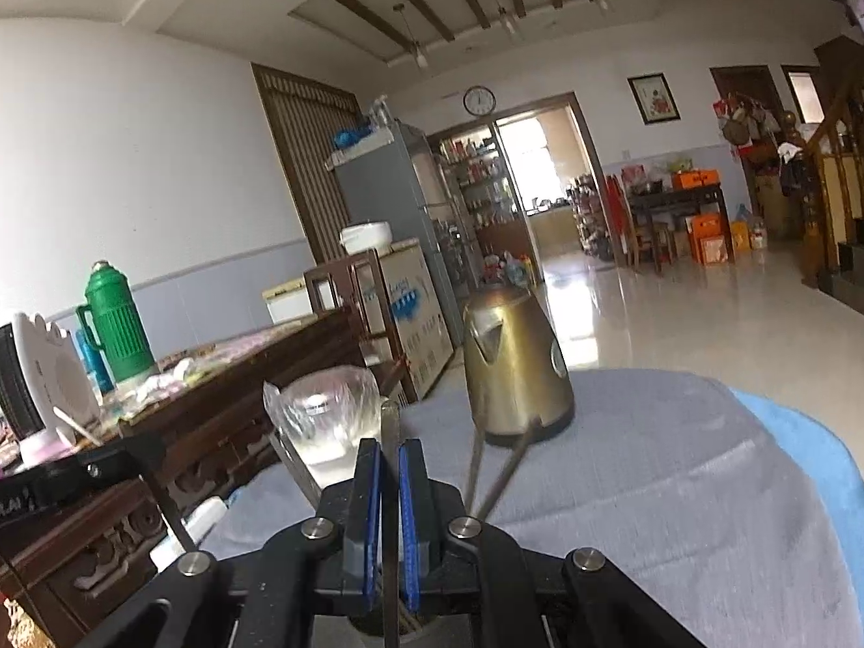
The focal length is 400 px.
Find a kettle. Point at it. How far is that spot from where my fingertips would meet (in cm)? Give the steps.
Where the fingertips would meet: at (388, 453), depth: about 12.9 cm
Kettle: at (517, 376), depth: about 50.6 cm
Forward = object depth - fingertip depth = 50.6 - 12.9 = 37.7 cm
Right of the fingertips: about 17.3 cm
Down from the fingertips: about 0.8 cm
Straight-line distance = sqrt(forward^2 + right^2 + down^2) = sqrt(37.7^2 + 17.3^2 + 0.8^2) = 41.5 cm
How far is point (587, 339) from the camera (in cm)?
237.6
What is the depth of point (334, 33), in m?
2.511
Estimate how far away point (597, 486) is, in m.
0.390
